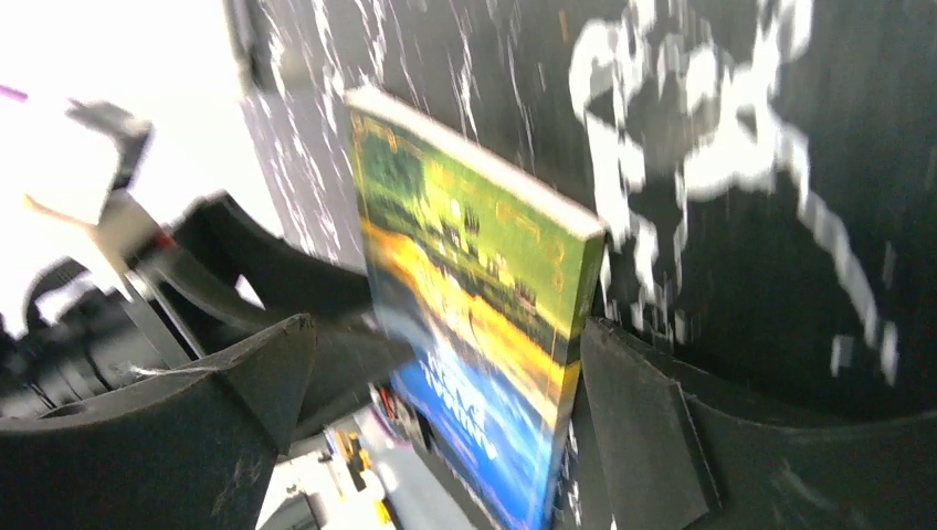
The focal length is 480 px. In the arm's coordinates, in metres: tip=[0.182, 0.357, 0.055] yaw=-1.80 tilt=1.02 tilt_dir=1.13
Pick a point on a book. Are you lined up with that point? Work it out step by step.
Book: pixel (483, 245)
Where the gripper would land if it went straight down: (522, 290)
Offset right in the image ≈ -0.022 m
Offset up in the image ≈ 0.005 m
Image right, in the arm's axes = (cos(yaw), sin(yaw)) = (cos(-1.80), sin(-1.80)) = (-0.227, -0.974)
Image up, in the arm's axes = (-sin(yaw), cos(yaw)) = (0.974, -0.227)
Move = offset right × image right + offset up × image up = -0.022 × (-0.227, -0.974) + 0.005 × (0.974, -0.227) = (0.010, 0.020) m
Goal = tip + move = (0.182, 0.357) + (0.010, 0.020) = (0.192, 0.377) m
Length of the move = √(0.010² + 0.020²) = 0.022 m
Lined up (within 0.02 m)? 0.022 ≥ 0.02, so no
